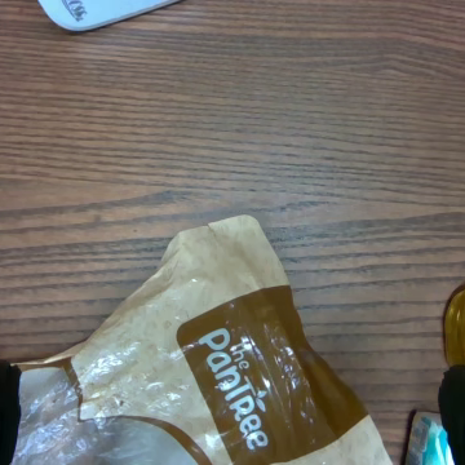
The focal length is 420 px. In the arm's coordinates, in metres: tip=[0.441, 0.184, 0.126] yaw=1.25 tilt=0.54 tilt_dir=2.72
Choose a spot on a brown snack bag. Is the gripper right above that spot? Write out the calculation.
Brown snack bag: at (202, 385)
Where the gripper would land: (229, 332)
Gap right in the picture ≈ -0.010 m
Gap up in the picture ≈ -0.022 m
Picture right, in the arm's axes = (cos(yaw), sin(yaw)) = (cos(1.25), sin(1.25)) = (0.315, 0.949)
Picture up, in the arm's axes = (-sin(yaw), cos(yaw)) = (-0.949, 0.315)
Move = gap right * picture right + gap up * picture up = -0.010 * (0.315, 0.949) + (-0.022) * (-0.949, 0.315) = (0.018, -0.016) m
Target = tip + move = (0.441, 0.184) + (0.018, -0.016) = (0.459, 0.168) m
Distance to move = sqrt(0.018^2 + (-0.016)^2) = 0.024 m
Lined up (within 0.02 m)? 0.024 >= 0.02, so no
